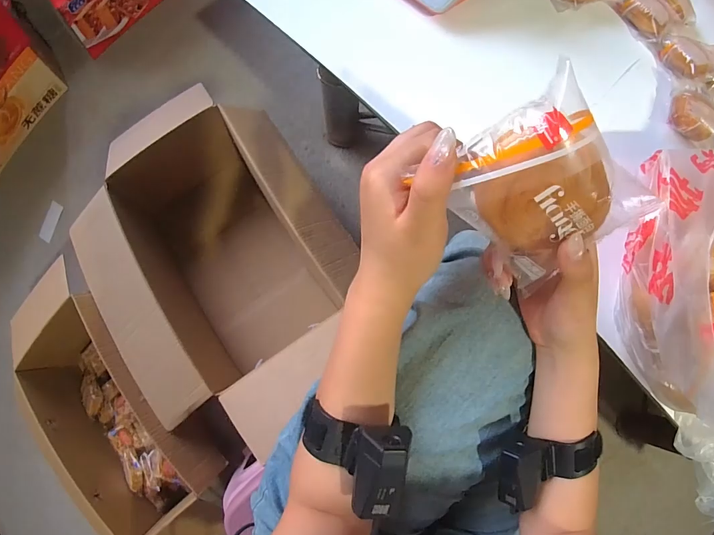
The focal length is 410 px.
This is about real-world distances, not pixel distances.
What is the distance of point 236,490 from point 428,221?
20.73 inches

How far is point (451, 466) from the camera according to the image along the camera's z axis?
296mm

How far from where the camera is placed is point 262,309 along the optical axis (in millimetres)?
825

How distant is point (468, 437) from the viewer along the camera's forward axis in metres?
0.289

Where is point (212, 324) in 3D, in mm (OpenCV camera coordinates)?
(-315, 116, 836)

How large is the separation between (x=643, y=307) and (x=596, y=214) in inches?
8.53

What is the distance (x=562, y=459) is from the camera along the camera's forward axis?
10.61 inches

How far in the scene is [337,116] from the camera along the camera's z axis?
0.775 meters

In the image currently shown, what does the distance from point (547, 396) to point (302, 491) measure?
20.3 centimetres

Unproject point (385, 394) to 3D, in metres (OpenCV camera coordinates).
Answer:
(0.018, 0.087, 0.273)

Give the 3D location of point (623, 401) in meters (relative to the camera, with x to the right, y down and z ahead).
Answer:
(0.637, 0.335, 0.806)

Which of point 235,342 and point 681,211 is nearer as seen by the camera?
point 681,211

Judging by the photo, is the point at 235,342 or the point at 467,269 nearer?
the point at 467,269

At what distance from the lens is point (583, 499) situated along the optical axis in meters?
0.267

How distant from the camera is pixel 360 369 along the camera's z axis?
26.2 centimetres

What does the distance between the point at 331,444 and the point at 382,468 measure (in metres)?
0.052

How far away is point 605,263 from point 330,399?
338 mm

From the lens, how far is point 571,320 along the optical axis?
0.737ft

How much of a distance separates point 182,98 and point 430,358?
70.9cm

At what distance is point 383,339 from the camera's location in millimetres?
261
